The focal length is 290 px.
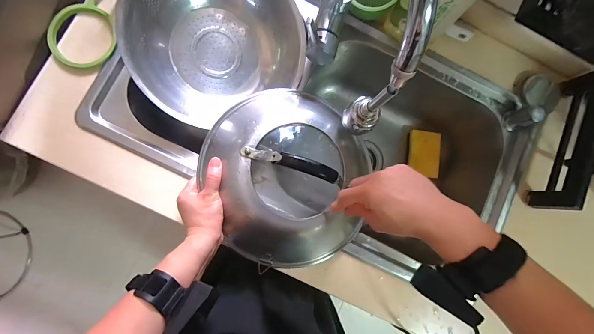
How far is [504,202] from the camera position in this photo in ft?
1.785

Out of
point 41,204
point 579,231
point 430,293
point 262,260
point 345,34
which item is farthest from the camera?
point 41,204

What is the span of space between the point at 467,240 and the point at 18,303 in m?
1.715

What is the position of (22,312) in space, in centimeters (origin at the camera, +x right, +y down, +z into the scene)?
(-118.1, 62.5, 123.3)

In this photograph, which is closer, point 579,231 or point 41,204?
point 579,231

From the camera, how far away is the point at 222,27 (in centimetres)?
55.6

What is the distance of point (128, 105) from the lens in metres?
0.498

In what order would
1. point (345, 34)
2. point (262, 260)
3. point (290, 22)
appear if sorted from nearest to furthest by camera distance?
point (262, 260) < point (290, 22) < point (345, 34)

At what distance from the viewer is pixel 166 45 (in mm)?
518

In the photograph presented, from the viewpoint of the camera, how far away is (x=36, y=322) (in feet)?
4.122

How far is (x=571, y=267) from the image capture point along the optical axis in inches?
26.90

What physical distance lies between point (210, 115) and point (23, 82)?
302 millimetres

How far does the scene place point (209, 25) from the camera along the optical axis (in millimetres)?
549

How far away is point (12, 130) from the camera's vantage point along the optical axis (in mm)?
465

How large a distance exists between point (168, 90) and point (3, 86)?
244mm

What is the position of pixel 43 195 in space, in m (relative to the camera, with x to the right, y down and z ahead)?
(-1.020, 0.114, 1.153)

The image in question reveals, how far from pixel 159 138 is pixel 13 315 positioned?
1379 mm

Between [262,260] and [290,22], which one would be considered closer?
[262,260]

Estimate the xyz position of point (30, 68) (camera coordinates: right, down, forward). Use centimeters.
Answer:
(-44.2, -16.4, 47.7)

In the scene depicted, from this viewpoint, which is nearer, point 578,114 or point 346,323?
point 578,114

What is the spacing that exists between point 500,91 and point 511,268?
422 millimetres

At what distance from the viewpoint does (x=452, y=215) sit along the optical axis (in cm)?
30.3

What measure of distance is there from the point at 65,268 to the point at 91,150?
3.818ft
